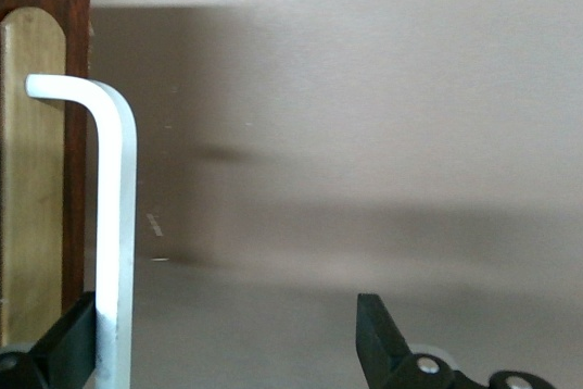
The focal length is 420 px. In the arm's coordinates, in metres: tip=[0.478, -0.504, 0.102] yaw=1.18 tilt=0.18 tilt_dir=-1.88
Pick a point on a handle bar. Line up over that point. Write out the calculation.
Handle bar: pixel (116, 237)
Going straight down, the gripper lands at: (275, 221)
Offset right in the picture ≈ -0.026 m
Offset up in the picture ≈ 0.038 m (measured parallel to the ground, though from here the point appears below the landing spot)
Picture right, in the arm's axes = (cos(yaw), sin(yaw)) = (cos(1.18), sin(1.18)) = (0.381, 0.925)
Picture up, in the arm's axes = (-sin(yaw), cos(yaw)) = (-0.925, 0.381)
Move = offset right × picture right + offset up × picture up = -0.026 × (0.381, 0.925) + 0.038 × (-0.925, 0.381) = (-0.045, -0.010) m
Target = tip + move = (0.478, -0.504) + (-0.045, -0.010) = (0.433, -0.514) m
Distance to move = √((-0.045)² + (-0.010)²) = 0.046 m
Lined up to begin with (within 0.02 m)? 0.046 ≥ 0.02, so no
